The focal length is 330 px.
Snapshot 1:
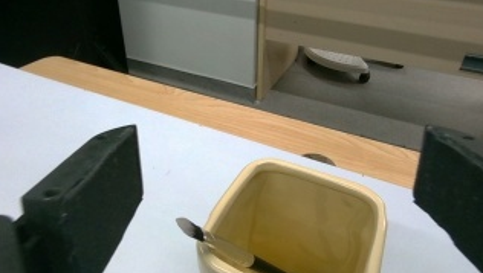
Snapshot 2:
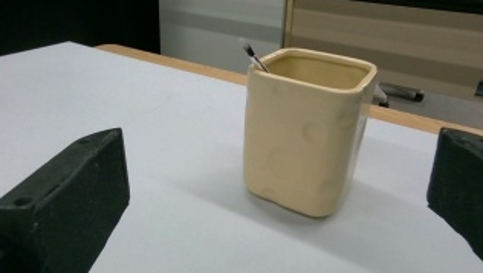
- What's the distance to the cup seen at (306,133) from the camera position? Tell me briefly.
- 21.8 cm.
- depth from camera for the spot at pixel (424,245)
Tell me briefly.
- Roughly 23.6 cm.
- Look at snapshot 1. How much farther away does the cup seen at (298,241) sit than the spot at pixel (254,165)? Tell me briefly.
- Estimated 3.3 cm.
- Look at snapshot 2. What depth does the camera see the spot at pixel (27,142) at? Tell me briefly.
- I'd estimate 33.9 cm.
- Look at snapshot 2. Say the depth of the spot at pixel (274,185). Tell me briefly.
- It's 25.3 cm away.
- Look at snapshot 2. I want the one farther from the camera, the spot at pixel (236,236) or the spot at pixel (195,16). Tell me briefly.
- The spot at pixel (195,16) is further away.
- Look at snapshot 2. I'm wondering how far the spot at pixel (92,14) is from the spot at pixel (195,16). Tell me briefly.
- About 49.9 cm, straight-line.
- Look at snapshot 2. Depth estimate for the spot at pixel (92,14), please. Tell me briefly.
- Maybe 154.9 cm.
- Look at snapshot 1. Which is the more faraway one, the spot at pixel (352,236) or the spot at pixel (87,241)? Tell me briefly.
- It's the spot at pixel (352,236).
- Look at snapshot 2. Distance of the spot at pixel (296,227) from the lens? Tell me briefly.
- 24.8 cm.
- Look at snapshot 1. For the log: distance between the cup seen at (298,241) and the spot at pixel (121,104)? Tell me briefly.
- Close to 32.9 cm.
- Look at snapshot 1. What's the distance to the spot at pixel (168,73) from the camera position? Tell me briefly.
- Looks like 179.0 cm.
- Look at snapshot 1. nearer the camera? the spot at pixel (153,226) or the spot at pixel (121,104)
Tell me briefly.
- The spot at pixel (153,226).
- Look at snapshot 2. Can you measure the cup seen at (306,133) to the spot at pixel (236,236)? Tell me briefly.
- Roughly 8.9 cm.
